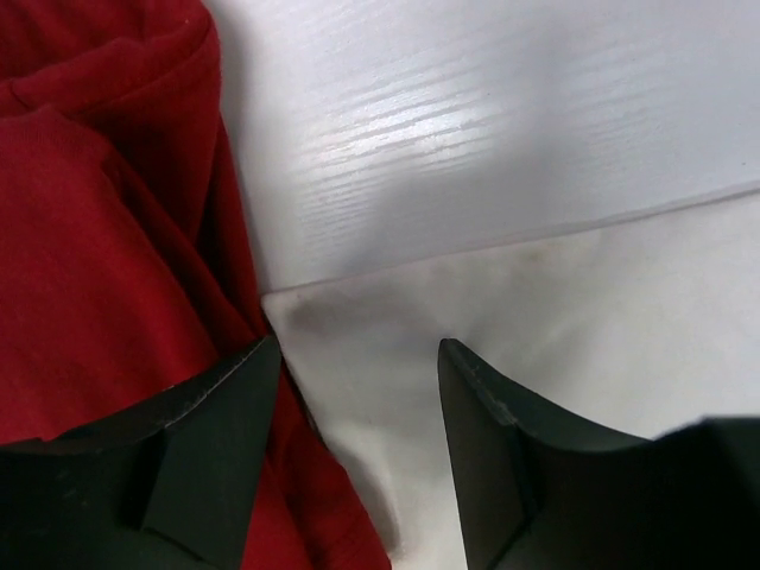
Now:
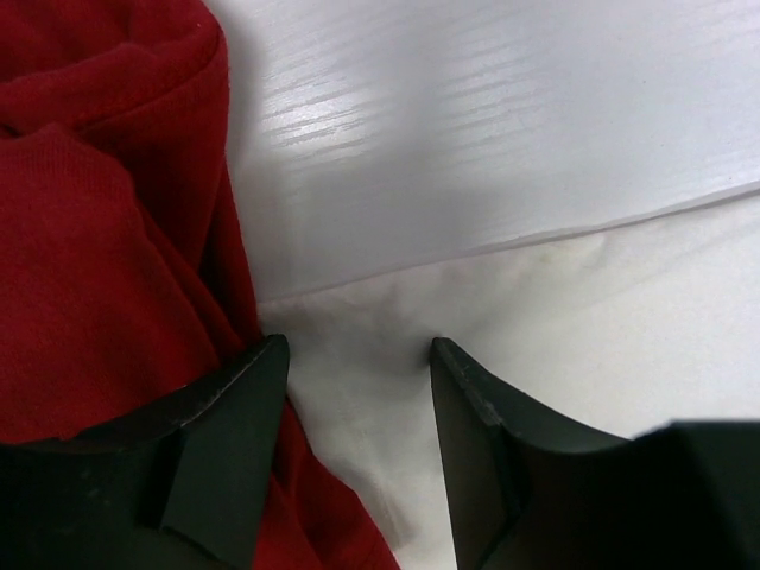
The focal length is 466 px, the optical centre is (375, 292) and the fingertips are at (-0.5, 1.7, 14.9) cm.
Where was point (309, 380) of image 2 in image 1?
[313, 370]
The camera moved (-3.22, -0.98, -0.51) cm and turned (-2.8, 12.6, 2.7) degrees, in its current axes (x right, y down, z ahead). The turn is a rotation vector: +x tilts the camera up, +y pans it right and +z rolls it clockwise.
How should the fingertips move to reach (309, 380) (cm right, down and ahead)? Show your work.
In image 1: (313, 370)
Lens distortion: small
Without the rotation = (313, 370) rotated by (2.8, -12.6, -2.7) degrees = (208, 356)
Disparity in x = 208 - 309 = -101 px
Pixels from centre = 208 - 375 = -167 px
Depth = (focal length × move right - pixels from centre × move ahead) / disparity = (466 × (-3.22) - (-167) × (-0.51)) / (-101) = (-1500.52 - 85.17) / (-101) = -1585.69 / (-101) = 15.7 cm
Right of the camera = (x - centre x) × depth / focal length = (309 - 375) × 15.7 / 466 = -2.2 cm
Down from the camera = (y - centre y) × depth / focal length = (380 - 292) × 15.7 / 466 = 3.0 cm
Offset = (right, down, depth) - fingertips = (-2.2, 3.0, 15.7) - (-0.5, 1.7, 14.9) = (-1.7, 1.3, 0.8) cm
Would closing now pinch that exact spot? maybe
